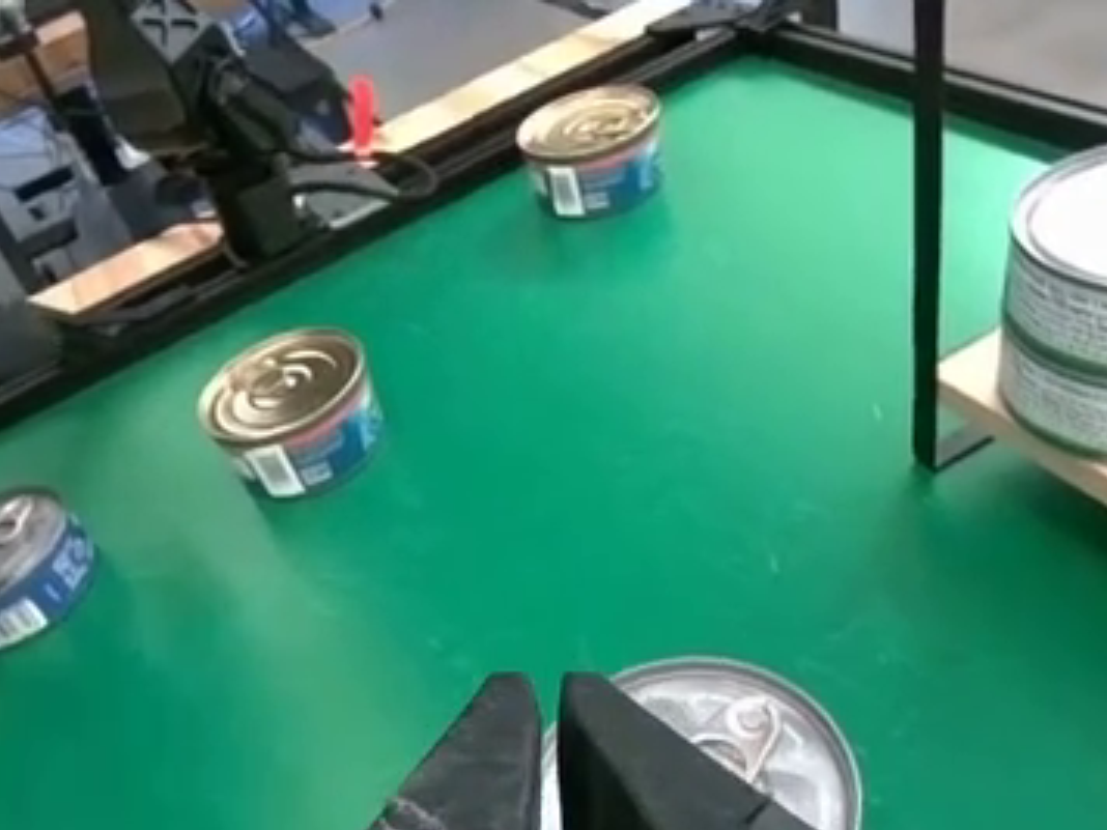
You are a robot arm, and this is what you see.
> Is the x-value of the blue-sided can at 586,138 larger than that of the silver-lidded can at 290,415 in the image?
yes
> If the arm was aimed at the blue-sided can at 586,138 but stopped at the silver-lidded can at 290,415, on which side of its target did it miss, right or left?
left
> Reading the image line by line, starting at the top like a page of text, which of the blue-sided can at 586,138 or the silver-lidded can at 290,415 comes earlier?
the blue-sided can
